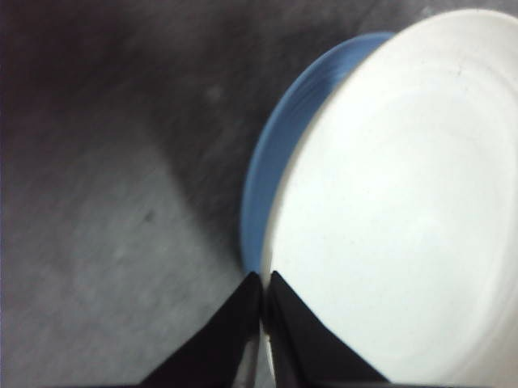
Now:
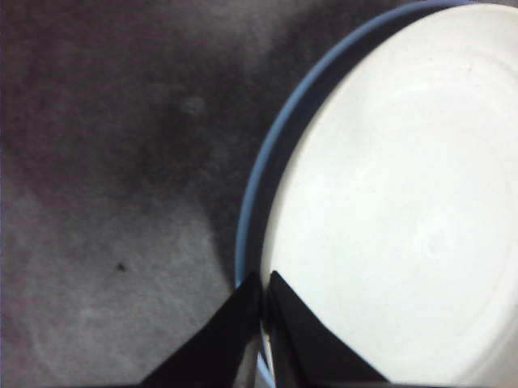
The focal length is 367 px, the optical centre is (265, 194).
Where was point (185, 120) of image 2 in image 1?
[205, 104]
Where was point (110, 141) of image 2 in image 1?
[147, 115]
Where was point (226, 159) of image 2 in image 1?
[233, 138]
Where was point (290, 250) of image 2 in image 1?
moved
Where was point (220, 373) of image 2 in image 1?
on the gripper
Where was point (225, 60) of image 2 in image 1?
[237, 60]
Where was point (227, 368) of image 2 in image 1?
on the gripper
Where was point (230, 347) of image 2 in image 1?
on the gripper
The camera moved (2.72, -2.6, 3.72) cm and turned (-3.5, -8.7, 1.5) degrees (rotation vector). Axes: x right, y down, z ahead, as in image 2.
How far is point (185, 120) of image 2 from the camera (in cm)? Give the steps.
Match in image 1: (205, 104)
Lens distortion: small
Corrected for the turn = (205, 104) rotated by (3.5, 8.7, -1.5) degrees = (258, 82)
Disparity in x = 258 - 185 = 73 px
Pixels from centre = 258 - 265 = -7 px
Depth = (focal length * move right - pixels from centre * move ahead) / disparity = (367 * 2.72 - (-7) * 3.72) / 73 = (998.24 - (-26.04)) / 73 = 1024.28 / 73 = 14.0 cm
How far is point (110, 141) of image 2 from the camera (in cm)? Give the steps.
Match in image 1: (147, 115)
Lens distortion: small
Corrected for the turn = (147, 115) rotated by (3.5, 8.7, -1.5) degrees = (203, 97)
Disparity in x = 203 - 110 = 93 px
Pixels from centre = 203 - 265 = -62 px
Depth = (focal length * move right - pixels from centre * move ahead) / disparity = (367 * 2.72 - (-62) * 3.72) / 93 = (998.24 - (-230.64)) / 93 = 1228.88 / 93 = 13.2 cm
